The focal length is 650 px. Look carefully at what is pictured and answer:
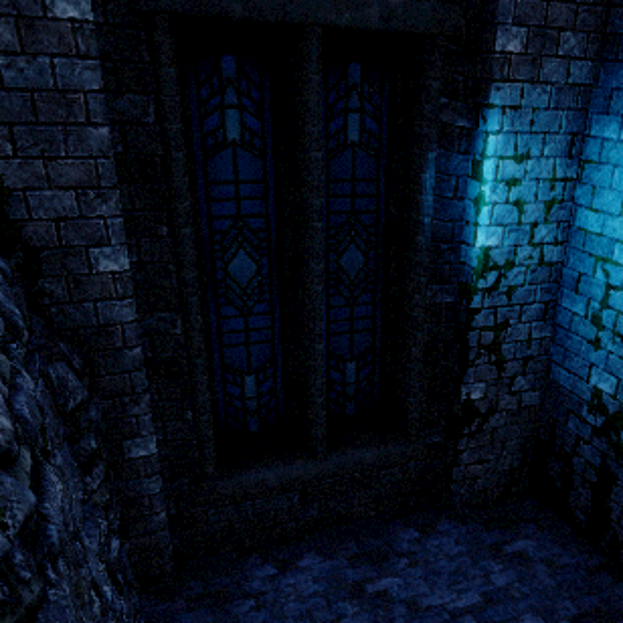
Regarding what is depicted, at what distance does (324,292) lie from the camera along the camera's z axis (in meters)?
6.06

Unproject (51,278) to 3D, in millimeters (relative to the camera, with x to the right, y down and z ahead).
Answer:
(-1702, -163, 4711)

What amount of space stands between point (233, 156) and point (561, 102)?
272cm

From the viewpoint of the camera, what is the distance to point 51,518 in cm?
243

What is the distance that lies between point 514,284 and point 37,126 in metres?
3.89

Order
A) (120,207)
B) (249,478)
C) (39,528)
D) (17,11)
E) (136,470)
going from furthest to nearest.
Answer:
(249,478) → (136,470) → (120,207) → (17,11) → (39,528)

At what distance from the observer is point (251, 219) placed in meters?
5.67

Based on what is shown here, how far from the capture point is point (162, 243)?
5.16 meters

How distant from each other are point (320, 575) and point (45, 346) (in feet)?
10.1

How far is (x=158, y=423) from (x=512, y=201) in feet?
11.7

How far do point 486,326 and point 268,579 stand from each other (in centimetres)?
310

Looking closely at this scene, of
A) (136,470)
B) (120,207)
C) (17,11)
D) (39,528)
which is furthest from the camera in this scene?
(136,470)

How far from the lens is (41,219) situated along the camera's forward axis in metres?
4.60

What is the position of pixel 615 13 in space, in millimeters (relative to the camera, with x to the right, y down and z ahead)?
(2489, -2354, 5440)

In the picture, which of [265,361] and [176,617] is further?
[265,361]

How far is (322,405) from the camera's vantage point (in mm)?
5839

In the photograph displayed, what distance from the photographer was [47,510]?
2.44m

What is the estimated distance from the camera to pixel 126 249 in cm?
484

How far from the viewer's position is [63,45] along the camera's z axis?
439 centimetres

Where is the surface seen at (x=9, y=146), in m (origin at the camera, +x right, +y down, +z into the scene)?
(-1.79, -0.93, 4.44)

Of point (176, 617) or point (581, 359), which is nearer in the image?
point (176, 617)

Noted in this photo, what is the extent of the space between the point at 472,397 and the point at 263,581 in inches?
104

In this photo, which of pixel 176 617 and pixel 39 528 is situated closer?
pixel 39 528
